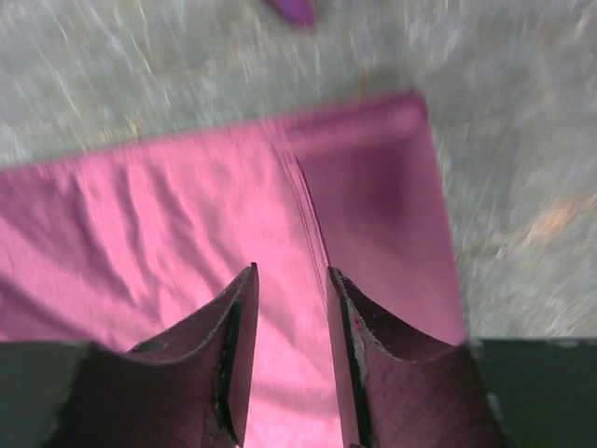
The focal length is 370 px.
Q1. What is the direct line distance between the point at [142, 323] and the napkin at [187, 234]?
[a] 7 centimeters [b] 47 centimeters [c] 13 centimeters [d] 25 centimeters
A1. [a]

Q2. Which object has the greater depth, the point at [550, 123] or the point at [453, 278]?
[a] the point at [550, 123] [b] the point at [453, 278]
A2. [b]

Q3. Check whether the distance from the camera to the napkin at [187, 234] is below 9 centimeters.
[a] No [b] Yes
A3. [a]

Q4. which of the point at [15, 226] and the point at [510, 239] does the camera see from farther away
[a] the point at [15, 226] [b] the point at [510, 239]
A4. [a]

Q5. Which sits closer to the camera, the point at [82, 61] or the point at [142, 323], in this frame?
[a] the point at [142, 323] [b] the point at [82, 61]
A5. [b]

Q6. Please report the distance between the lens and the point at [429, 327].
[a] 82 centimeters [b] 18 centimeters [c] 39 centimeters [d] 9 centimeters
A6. [b]

